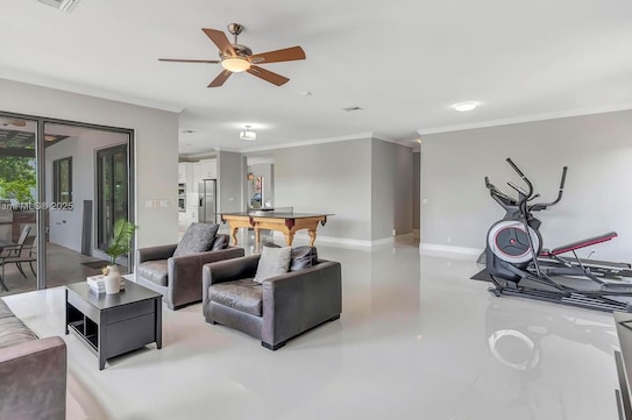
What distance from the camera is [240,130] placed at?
25.2 ft

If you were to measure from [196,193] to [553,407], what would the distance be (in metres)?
11.0

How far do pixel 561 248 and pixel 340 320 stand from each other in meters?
3.03

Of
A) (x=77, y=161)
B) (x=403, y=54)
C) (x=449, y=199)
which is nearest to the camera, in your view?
(x=403, y=54)

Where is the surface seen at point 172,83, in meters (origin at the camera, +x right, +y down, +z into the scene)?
(-1.83, -1.62, 4.32)

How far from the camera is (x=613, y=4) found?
2.70 meters

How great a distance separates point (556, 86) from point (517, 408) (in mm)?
4262

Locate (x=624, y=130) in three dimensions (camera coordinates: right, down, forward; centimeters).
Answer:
(481, -124, 571)

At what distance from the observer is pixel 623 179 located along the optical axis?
5.70 metres

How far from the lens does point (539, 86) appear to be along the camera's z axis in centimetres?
468

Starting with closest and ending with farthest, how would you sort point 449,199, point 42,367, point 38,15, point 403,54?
1. point 42,367
2. point 38,15
3. point 403,54
4. point 449,199

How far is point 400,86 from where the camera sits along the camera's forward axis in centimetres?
460

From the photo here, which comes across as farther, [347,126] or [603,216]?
[347,126]

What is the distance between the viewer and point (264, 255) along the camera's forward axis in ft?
11.1

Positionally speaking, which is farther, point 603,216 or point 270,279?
point 603,216

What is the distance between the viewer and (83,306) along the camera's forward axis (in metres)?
2.63

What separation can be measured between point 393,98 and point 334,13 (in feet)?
8.59

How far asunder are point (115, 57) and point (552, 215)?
693cm

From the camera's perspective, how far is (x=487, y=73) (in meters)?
4.17

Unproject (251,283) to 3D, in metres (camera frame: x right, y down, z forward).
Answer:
(-0.62, 0.70, 3.29)

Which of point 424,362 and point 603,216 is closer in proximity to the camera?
point 424,362

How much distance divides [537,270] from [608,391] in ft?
7.48

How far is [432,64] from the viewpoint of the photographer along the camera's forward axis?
3828mm
